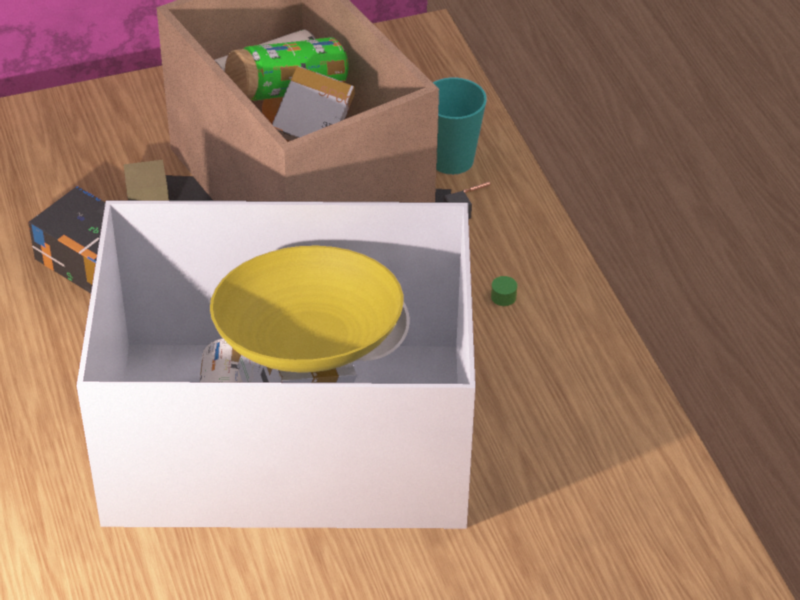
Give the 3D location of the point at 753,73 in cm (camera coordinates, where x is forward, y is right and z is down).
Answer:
(374.6, 70.9, -45.4)

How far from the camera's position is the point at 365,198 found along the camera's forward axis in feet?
7.043

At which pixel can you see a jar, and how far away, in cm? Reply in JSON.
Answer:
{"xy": [281, 63], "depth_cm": 216.7}

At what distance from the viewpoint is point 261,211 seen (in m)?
1.970

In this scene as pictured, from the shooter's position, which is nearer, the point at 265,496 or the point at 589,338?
the point at 265,496

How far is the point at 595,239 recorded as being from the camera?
11.168 ft

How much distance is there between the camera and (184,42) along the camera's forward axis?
7.089ft

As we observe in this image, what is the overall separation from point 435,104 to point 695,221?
4.670ft

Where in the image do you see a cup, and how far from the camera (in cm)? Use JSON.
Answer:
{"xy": [458, 123], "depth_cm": 225.6}

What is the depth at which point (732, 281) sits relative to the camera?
10.933ft

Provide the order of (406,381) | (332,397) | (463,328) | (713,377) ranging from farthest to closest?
(713,377), (406,381), (463,328), (332,397)

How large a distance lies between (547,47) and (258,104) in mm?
1522

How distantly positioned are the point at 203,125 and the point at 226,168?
60 mm

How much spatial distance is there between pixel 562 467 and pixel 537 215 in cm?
39.5

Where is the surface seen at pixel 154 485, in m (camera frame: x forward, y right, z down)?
(1.892, -0.249, 0.188)

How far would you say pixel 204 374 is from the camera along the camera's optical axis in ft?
6.610

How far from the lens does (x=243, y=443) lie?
184.5 cm

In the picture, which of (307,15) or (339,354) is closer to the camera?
(339,354)

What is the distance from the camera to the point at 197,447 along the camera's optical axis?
1.849 m
